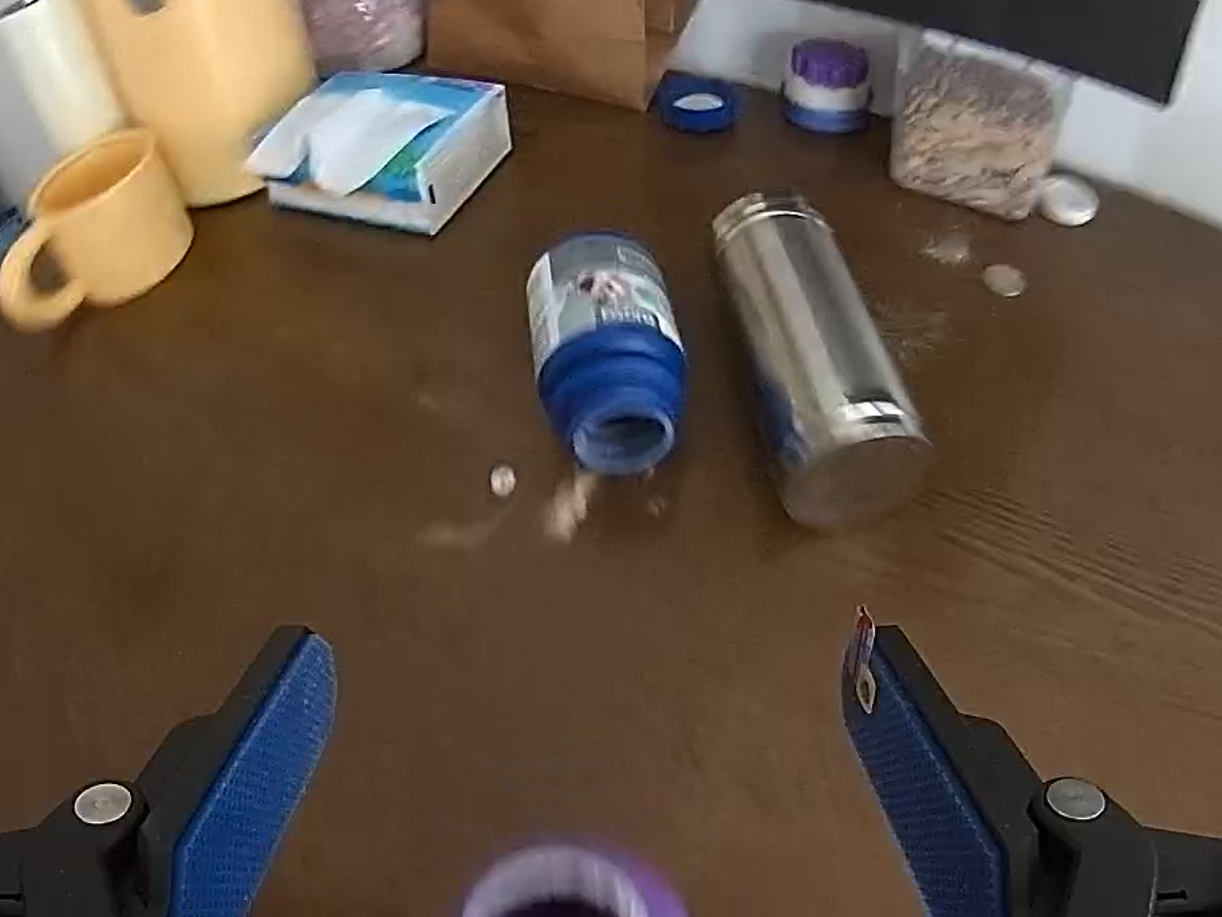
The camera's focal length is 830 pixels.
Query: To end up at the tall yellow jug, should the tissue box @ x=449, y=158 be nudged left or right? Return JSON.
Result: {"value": "left"}
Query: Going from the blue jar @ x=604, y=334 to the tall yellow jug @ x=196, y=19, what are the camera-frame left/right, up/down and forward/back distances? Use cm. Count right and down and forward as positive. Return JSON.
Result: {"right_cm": -24.8, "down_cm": -21.1, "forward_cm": 10.3}
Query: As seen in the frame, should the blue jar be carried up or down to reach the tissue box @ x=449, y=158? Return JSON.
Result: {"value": "up"}
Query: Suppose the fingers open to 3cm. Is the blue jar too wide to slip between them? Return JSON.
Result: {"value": true}
